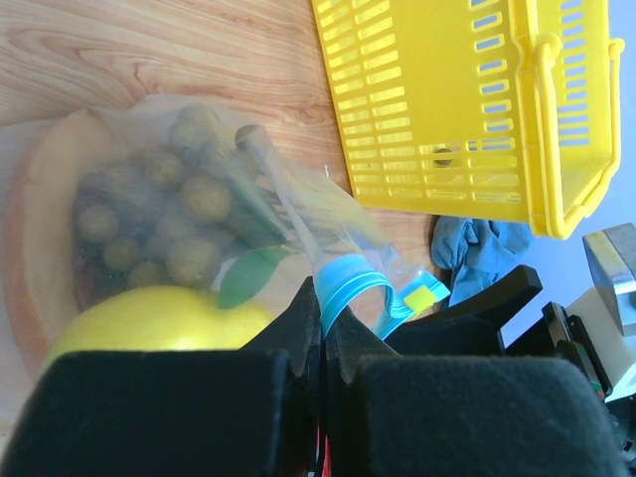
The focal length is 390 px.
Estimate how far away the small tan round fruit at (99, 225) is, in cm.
27.4
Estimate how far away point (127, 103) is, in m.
0.300
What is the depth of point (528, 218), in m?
0.328
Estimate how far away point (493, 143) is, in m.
0.329
